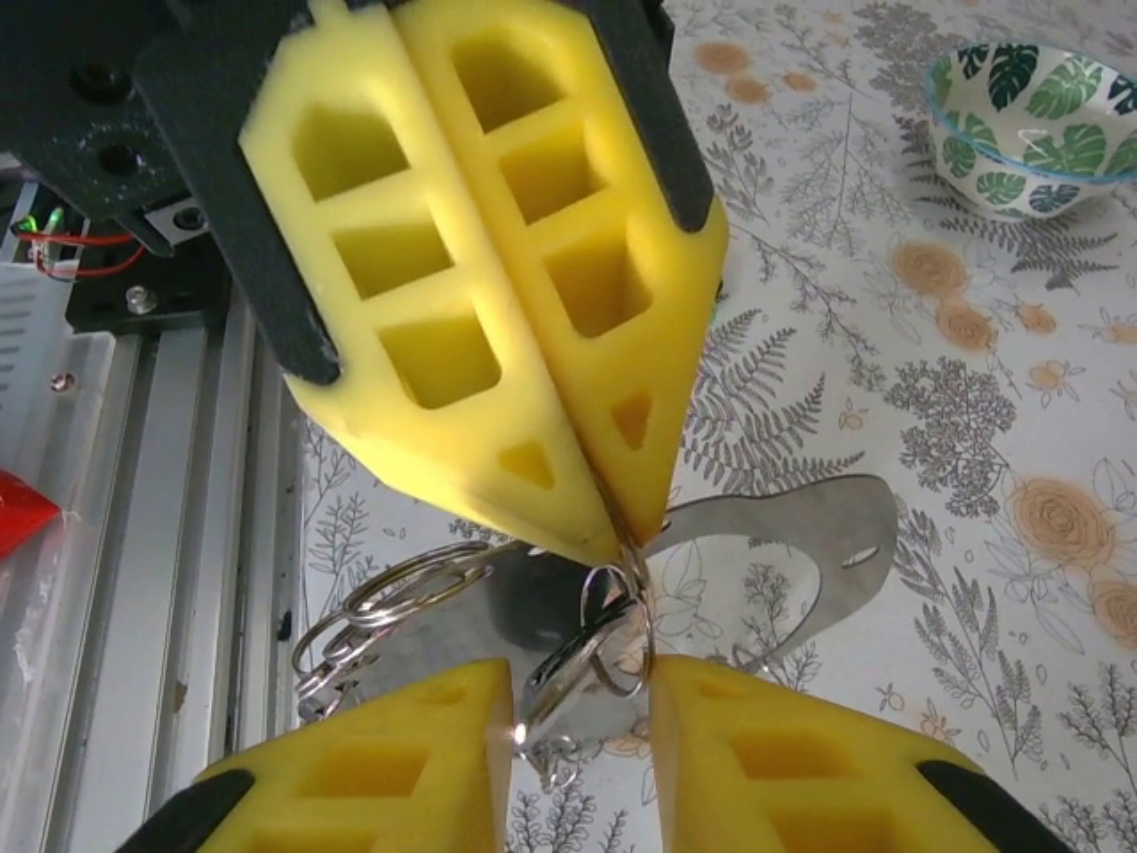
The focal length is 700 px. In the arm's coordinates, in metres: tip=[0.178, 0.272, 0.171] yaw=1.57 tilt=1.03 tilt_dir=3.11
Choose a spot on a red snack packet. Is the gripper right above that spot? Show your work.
Red snack packet: at (25, 510)
Spot straight below the gripper: (553, 809)
Error right in the picture ≈ -0.200 m
Error up in the picture ≈ 0.099 m
Picture right, in the arm's axes = (cos(yaw), sin(yaw)) = (cos(1.57), sin(1.57)) = (0.001, 1.000)
Picture up, in the arm's axes = (-sin(yaw), cos(yaw)) = (-1.000, 0.001)
Move = error right · picture right + error up · picture up = -0.200 · (0.001, 1.000) + 0.099 · (-1.000, 0.001) = (-0.099, -0.200) m
Target = tip + move = (0.178, 0.272) + (-0.099, -0.200) = (0.079, 0.072) m
Distance to move = √((-0.099)² + (-0.200)²) = 0.223 m
Lined up (within 0.02 m)? 0.223 ≥ 0.02, so no
